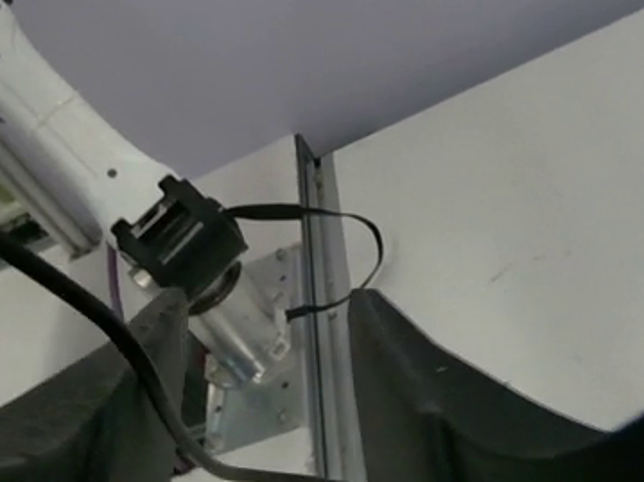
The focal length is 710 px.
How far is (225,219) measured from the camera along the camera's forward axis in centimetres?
49.9

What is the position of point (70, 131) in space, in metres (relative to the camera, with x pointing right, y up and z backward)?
(-0.177, 0.077, -0.483)

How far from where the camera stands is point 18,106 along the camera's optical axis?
0.47 metres

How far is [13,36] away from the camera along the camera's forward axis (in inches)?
18.97

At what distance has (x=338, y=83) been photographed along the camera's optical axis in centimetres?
76.0

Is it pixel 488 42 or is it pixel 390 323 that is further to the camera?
pixel 488 42

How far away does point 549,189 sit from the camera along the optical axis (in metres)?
0.57

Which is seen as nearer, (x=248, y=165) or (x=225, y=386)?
(x=225, y=386)

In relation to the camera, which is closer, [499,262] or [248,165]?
[499,262]

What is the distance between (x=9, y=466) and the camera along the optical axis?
5.1cm

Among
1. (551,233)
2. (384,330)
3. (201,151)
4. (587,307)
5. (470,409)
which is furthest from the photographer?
(201,151)

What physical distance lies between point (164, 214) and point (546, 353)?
0.892 ft

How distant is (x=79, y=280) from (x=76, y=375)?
0.76 meters

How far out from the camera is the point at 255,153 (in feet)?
2.66

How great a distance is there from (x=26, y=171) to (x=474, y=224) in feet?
1.67

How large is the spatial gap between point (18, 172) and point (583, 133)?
59.3 centimetres

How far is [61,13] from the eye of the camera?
0.69 m

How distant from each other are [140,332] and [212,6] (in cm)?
64.1

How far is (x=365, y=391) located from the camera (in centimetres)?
11.9

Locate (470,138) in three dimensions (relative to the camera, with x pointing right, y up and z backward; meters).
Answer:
(0.139, 0.096, -0.666)

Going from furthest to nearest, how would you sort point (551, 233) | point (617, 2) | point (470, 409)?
point (617, 2) > point (551, 233) > point (470, 409)

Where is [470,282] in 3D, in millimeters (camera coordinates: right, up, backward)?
(111, -30, -543)

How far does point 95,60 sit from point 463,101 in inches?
15.24
